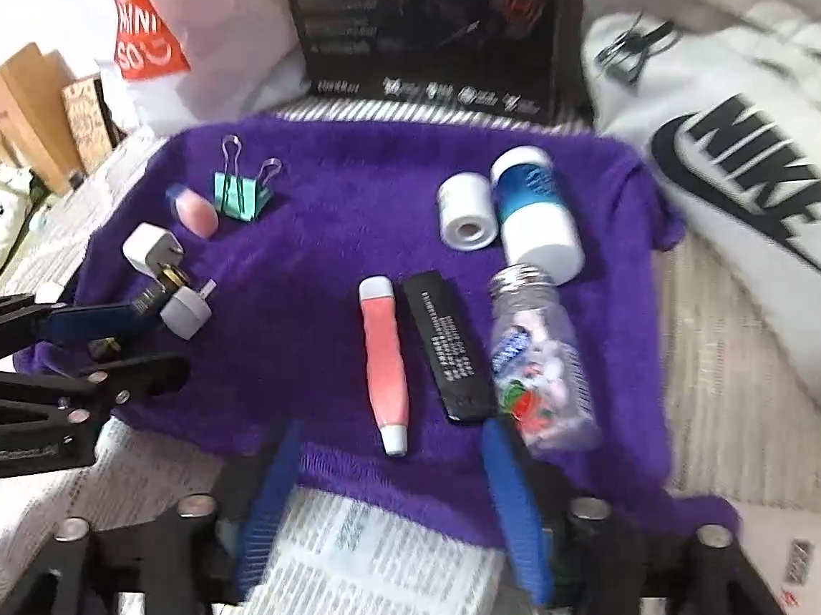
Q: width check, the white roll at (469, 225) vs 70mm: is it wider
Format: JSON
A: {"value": false}
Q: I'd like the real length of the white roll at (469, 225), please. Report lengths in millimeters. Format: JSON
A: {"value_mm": 43}
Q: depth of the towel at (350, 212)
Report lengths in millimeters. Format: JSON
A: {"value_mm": 266}
